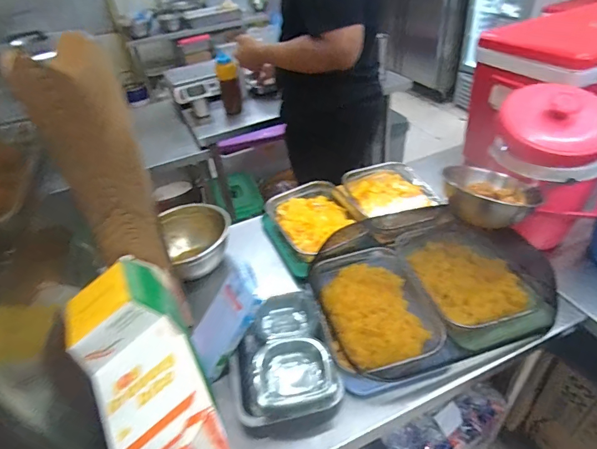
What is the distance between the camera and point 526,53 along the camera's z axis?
89.7 centimetres

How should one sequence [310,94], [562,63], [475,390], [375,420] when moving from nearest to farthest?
[375,420] → [562,63] → [475,390] → [310,94]

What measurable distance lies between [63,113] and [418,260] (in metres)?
0.728

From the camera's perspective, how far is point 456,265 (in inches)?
32.67

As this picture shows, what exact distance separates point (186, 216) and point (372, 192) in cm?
51.7

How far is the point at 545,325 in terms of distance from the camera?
2.437 ft

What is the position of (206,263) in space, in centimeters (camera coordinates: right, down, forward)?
(-22.0, 9.3, 91.3)

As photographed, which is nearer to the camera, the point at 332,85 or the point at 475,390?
the point at 475,390

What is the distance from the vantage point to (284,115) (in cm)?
136.5

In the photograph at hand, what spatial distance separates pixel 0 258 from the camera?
1.947 feet

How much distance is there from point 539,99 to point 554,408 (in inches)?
30.76

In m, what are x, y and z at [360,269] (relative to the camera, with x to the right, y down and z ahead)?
(0.140, 0.100, 0.858)

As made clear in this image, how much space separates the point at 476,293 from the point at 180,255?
70.5 cm

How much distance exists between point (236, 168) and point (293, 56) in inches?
40.68

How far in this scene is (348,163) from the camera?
1390mm

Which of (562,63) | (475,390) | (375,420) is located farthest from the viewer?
(475,390)

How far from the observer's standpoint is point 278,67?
121.7 cm

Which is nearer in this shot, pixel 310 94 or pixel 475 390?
pixel 475 390

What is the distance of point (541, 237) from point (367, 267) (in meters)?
0.431

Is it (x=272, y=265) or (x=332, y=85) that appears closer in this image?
(x=272, y=265)

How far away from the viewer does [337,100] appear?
1.277 m

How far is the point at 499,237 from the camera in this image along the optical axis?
836mm

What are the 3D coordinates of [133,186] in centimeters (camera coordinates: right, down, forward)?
(-26.8, -6.1, 62.1)
